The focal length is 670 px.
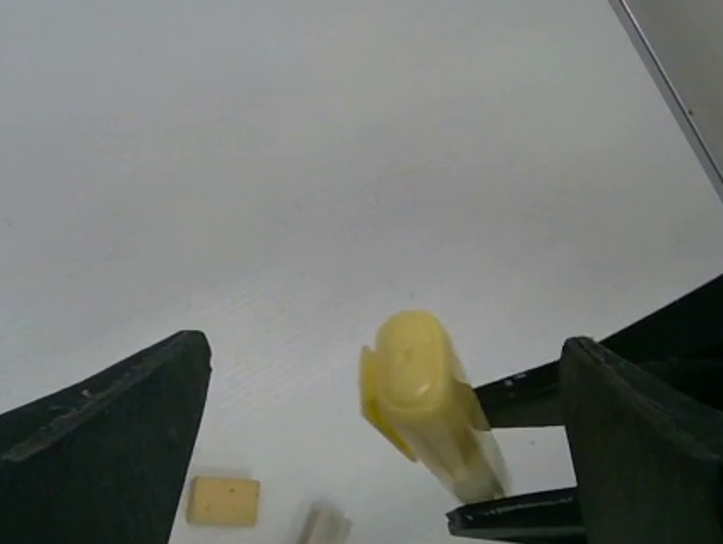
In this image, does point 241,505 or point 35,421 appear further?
point 241,505

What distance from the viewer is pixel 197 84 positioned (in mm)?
409

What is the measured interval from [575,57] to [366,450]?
42.3 centimetres

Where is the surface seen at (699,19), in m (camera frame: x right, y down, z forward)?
(0.377, -0.281, 0.715)

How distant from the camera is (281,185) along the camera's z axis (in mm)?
416

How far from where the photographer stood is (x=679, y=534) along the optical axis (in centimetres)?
8.3

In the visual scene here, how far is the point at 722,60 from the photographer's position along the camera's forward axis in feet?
2.347

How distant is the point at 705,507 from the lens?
0.247 feet

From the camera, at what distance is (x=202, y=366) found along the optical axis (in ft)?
0.500

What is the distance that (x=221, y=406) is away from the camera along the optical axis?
35.6 cm

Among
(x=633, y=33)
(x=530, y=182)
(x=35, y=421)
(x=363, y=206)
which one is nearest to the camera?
(x=35, y=421)

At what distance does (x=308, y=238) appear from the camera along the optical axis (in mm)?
412

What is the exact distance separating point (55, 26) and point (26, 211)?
0.366 feet

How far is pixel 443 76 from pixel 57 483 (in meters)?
0.473

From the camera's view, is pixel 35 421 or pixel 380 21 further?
pixel 380 21

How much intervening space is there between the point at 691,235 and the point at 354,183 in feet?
1.179

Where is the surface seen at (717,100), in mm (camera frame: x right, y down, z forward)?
(408, -197, 737)

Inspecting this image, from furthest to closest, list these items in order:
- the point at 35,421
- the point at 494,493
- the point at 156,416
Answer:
1. the point at 494,493
2. the point at 156,416
3. the point at 35,421

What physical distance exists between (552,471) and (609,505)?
360 millimetres

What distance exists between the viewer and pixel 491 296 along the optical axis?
1.536 feet

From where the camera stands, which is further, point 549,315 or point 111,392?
point 549,315

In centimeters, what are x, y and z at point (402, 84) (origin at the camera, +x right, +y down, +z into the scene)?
(3.1, -13.8, 49.1)

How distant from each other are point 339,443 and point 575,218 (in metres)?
0.283
